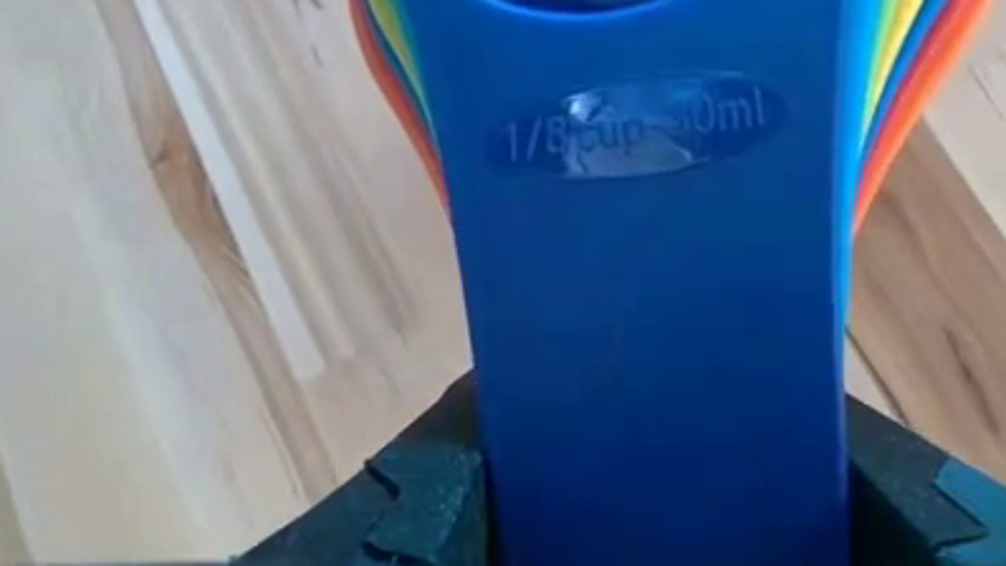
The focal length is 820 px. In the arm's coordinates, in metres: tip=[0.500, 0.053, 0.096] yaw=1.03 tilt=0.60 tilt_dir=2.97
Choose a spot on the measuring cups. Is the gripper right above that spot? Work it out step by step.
Measuring cups: pixel (655, 102)
Spot straight below the gripper: (634, 395)
Gap right in the image: about 0.009 m
Gap up in the image: about 0.024 m
Image right, in the arm's axes = (cos(yaw), sin(yaw)) = (cos(1.03), sin(1.03)) = (0.515, 0.857)
Image up, in the arm's axes = (-sin(yaw), cos(yaw)) = (-0.857, 0.515)
Move = gap right * image right + gap up * image up = 0.009 * (0.515, 0.857) + 0.024 * (-0.857, 0.515) = (-0.016, 0.020) m
Goal = tip + move = (0.500, 0.053) + (-0.016, 0.020) = (0.484, 0.073) m
Distance to move = sqrt((-0.016)^2 + 0.020^2) = 0.026 m
Lined up (within 0.02 m)? 0.026 >= 0.02, so no
